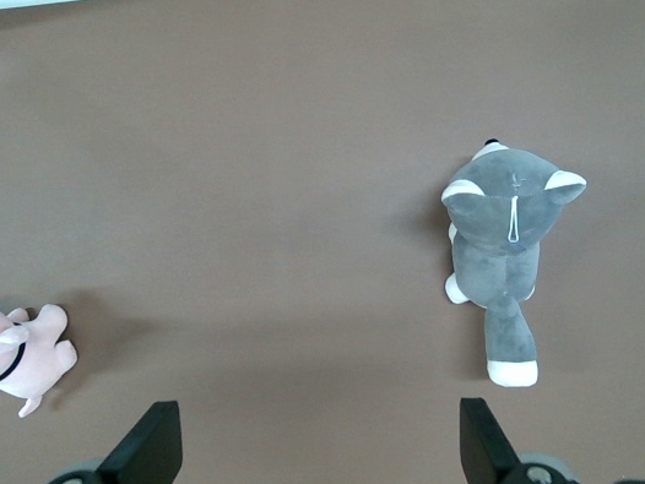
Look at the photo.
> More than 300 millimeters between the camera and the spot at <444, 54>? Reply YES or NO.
YES
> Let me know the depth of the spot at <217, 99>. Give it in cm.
65.8 centimeters
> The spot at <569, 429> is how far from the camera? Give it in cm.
59.6 centimeters
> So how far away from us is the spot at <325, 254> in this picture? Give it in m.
0.639 meters
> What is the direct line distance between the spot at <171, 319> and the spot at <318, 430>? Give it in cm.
25.2 centimeters
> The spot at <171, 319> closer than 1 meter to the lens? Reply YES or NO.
YES
